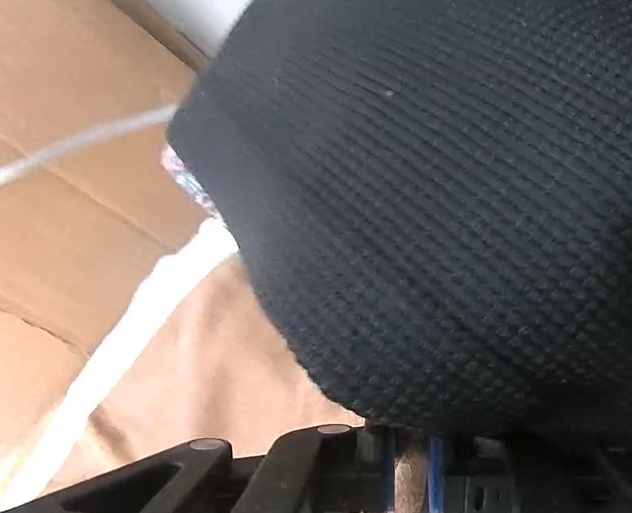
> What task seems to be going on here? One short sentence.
The gripper seems to be handling a black textured piece of fabric.
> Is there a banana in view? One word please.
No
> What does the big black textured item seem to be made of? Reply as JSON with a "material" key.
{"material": "fabric"}
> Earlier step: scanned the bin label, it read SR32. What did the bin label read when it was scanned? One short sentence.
The bin label read SR32.
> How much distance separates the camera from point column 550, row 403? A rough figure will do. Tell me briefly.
Point column 550, row 403 sits 8 centimetres from the camera.
